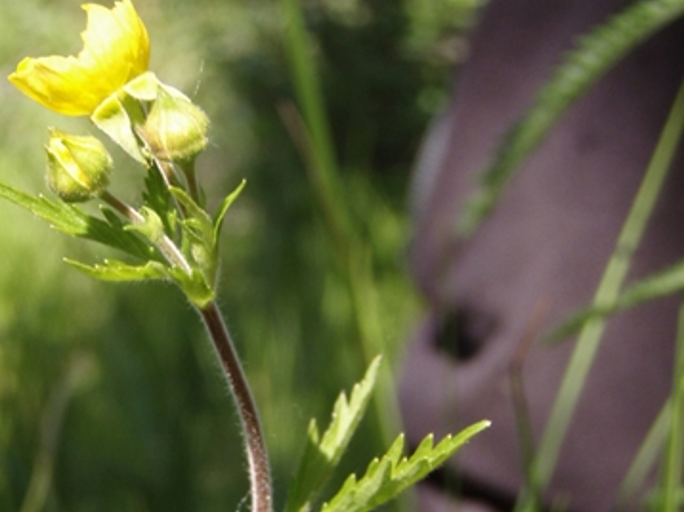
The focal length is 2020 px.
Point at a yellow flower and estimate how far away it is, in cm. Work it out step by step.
Location: (90, 64)
Opposite edges: (35, 100), (144, 25)
Span in pixels = sqrt((144 - 35)**2 + (100 - 25)**2) = 132 px
Physical span ~ 1.4 cm
Depth = focal length * physical span / span in pixels = 2020 * 1.4 / 132 = 21.4 cm
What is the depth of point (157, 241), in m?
0.224
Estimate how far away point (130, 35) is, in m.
0.220
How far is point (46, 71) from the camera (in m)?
0.219
